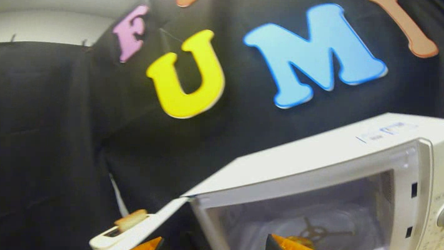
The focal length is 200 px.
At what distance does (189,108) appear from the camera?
656mm

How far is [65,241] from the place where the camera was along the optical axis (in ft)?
1.570

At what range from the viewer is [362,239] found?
0.231 m

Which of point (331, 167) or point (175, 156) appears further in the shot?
point (175, 156)

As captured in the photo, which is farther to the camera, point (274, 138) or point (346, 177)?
point (274, 138)

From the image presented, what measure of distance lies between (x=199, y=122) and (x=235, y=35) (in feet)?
1.106

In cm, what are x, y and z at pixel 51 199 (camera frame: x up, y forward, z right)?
(-28.6, 52.9, -65.7)

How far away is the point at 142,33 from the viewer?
772mm

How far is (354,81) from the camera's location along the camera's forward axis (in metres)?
0.428

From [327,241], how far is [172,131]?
1.927ft

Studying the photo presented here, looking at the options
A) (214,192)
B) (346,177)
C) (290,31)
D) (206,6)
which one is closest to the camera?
(346,177)

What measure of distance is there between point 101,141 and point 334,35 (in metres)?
1.023

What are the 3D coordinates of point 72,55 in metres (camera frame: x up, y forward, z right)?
(0.497, 0.857, -0.813)

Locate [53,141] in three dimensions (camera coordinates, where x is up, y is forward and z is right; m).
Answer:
(-0.037, 0.641, -0.700)

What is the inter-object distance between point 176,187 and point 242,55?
21.92 inches

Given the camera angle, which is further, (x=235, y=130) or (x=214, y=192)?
(x=235, y=130)

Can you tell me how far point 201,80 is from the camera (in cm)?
63.8

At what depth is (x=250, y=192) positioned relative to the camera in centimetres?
22.1

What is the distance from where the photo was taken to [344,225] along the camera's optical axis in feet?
0.966

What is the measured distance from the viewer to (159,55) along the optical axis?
720 mm

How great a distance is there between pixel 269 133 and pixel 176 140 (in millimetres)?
318

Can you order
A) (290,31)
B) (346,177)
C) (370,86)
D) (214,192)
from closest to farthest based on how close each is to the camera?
(346,177) → (214,192) → (370,86) → (290,31)

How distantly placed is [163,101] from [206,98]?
0.565ft
